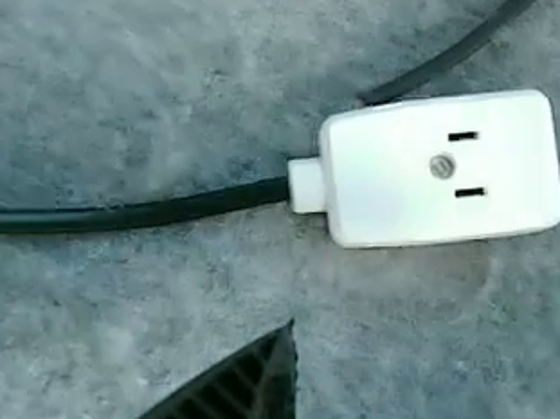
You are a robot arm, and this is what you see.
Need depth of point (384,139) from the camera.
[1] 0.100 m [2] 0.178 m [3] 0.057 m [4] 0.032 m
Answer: 2
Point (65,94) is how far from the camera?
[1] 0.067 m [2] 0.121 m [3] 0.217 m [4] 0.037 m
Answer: 3
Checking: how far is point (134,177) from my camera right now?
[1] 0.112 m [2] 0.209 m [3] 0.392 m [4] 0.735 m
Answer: 2
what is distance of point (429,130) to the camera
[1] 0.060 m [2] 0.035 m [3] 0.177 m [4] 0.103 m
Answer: 3
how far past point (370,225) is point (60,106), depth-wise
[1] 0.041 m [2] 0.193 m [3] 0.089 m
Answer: 1
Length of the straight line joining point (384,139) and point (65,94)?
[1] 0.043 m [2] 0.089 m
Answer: 2
